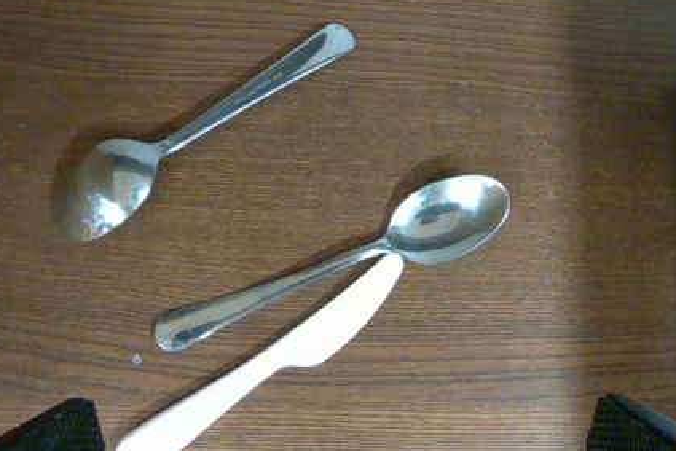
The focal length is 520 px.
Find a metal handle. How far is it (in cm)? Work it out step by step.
Position in the image: (327, 47)
Endpoints: (159, 146), (349, 32)
Apparent span = √((349 - 159)² + (146 - 32)²) = 222 px
Physical span ≈ 12.2 cm
Distance from the camera = focal length · physical span / apparent span = 520 · 12.2 / 222 = 28.6 cm
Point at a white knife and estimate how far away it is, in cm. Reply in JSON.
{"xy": [161, 437], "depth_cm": 25.9}
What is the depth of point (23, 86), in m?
0.277
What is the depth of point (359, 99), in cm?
28.7
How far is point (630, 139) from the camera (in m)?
0.293
